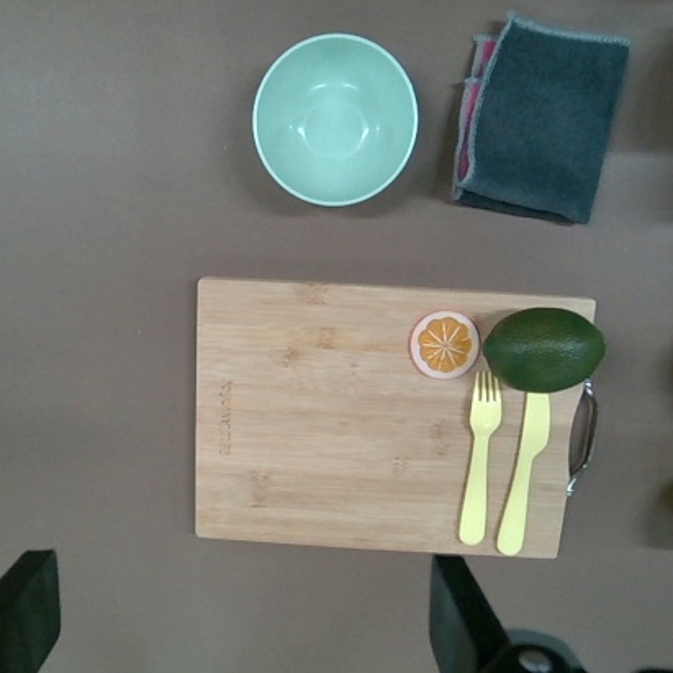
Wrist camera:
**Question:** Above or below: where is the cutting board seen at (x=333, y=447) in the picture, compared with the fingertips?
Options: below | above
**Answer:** above

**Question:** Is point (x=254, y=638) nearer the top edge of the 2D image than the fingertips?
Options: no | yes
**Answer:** no

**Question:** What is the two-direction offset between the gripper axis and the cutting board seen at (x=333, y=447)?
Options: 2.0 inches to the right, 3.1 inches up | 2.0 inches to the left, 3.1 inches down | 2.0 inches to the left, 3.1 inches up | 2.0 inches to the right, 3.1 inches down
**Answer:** 2.0 inches to the right, 3.1 inches down

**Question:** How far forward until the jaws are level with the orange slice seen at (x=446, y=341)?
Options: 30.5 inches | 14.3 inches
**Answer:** 14.3 inches

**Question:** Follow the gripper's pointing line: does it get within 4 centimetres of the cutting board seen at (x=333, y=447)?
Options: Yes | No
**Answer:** No

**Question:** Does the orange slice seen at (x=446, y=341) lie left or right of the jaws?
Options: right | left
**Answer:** right

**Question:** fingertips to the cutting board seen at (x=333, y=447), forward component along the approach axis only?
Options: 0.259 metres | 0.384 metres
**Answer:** 0.384 metres

